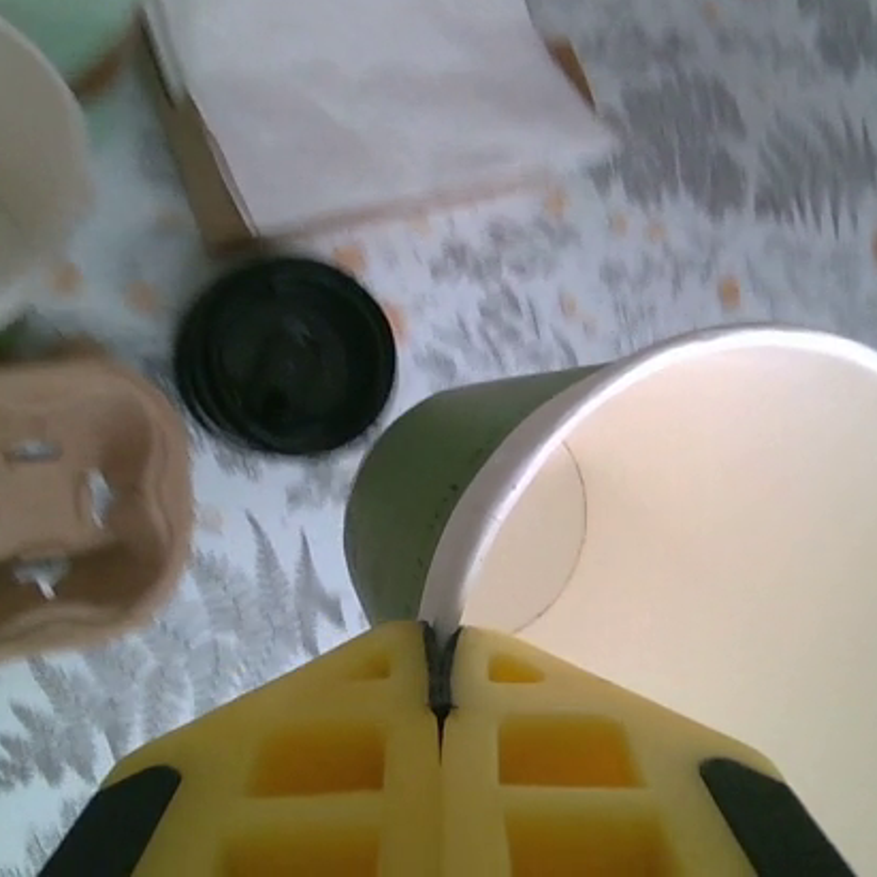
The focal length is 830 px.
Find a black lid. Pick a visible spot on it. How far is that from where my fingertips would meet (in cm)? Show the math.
Where the fingertips would meet: at (439, 670), depth ≈ 9.4 cm
Black lid: at (284, 353), depth ≈ 37.4 cm
Forward = object depth - fingertip depth = 37.4 - 9.4 = 28.0 cm
Right of the fingertips ≈ -6.4 cm
Down from the fingertips ≈ -4.0 cm
Straight-line distance = √(forward² + right² + down²) = √(28.0² + (-6.4)² + (-4.0)²) = 29.0 cm
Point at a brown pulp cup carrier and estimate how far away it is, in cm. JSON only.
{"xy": [5, 523], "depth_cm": 33.8}
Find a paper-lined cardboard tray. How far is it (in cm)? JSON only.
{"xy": [205, 173], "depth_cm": 37.0}
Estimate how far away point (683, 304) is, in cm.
52.3
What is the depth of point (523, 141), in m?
0.413
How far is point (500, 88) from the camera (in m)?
0.426
